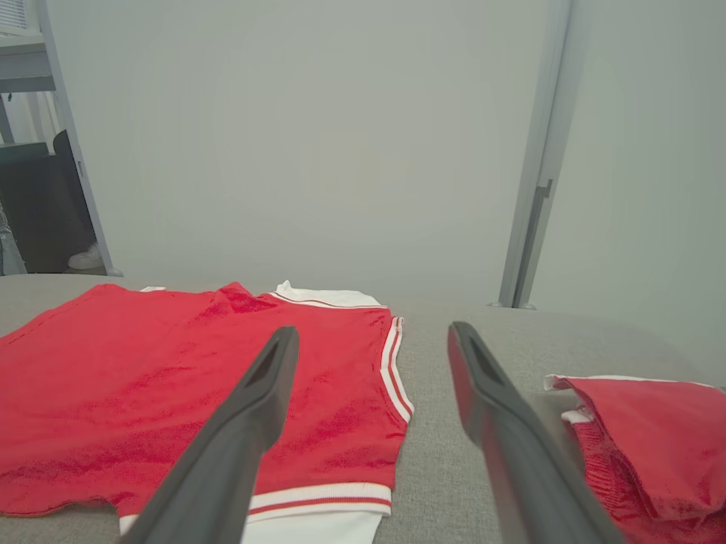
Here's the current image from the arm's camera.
what is the distance from camera to pixel x=13, y=171 minus the distance to pixel x=584, y=248
Use centimeters. Roughly is fine. Leave out the unit.
53
Is pixel x=192, y=298 farther from the camera than pixel x=625, y=80, or is it the other way around?
pixel x=625, y=80
Please verify whether the lens is less than 30 cm from pixel x=57, y=303.
No.
What depth does the camera see pixel x=460, y=46 at in centimeters? Roughly is fine. Leave out the unit.
68
